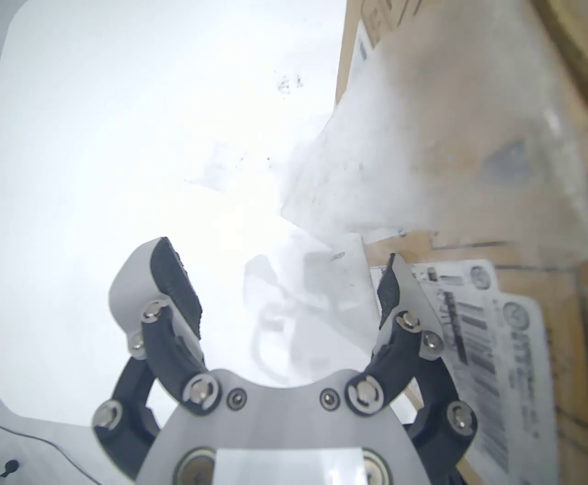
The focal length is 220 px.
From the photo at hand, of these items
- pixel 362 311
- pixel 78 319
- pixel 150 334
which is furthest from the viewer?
pixel 78 319

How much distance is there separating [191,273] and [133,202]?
0.095m

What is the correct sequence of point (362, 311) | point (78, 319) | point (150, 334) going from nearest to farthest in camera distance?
point (150, 334)
point (362, 311)
point (78, 319)

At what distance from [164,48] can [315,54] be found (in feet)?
0.534

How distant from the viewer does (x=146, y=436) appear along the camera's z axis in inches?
2.47

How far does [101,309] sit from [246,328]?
0.500 feet

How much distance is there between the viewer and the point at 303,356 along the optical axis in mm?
191

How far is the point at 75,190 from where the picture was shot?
8.74 inches

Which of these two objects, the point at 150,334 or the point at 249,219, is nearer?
the point at 150,334

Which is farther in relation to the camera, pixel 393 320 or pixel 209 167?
pixel 209 167

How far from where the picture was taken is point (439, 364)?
0.080 m

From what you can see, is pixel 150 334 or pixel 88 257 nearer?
pixel 150 334

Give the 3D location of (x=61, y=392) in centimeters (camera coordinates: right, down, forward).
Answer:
(-24.4, 16.0, 21.2)

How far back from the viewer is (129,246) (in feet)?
0.697

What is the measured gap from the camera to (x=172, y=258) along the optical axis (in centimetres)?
10.0

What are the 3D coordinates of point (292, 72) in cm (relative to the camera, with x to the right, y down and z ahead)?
(0.5, -16.5, 20.4)

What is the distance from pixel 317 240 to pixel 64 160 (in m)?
0.291

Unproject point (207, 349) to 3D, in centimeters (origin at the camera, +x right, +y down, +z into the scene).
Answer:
(-7.3, 9.7, 19.9)

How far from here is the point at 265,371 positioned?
0.193 m

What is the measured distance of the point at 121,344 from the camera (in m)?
0.208

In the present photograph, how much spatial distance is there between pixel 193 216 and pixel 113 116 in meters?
0.147

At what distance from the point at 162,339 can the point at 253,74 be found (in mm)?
241

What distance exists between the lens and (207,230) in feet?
0.674
